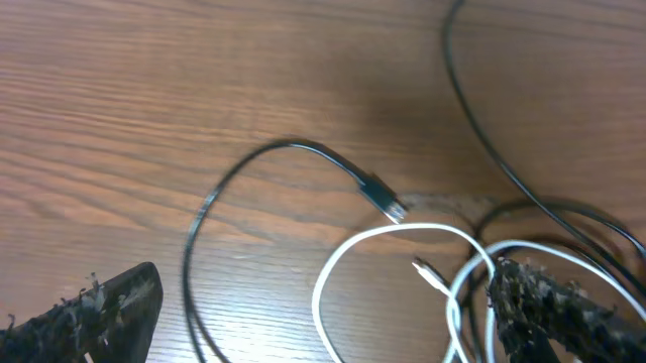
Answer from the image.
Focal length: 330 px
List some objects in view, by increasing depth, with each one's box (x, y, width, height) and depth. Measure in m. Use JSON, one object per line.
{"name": "white cable", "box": [451, 240, 195, 114], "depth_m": 0.246}
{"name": "black USB cable", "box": [182, 139, 225, 224], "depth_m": 0.262}

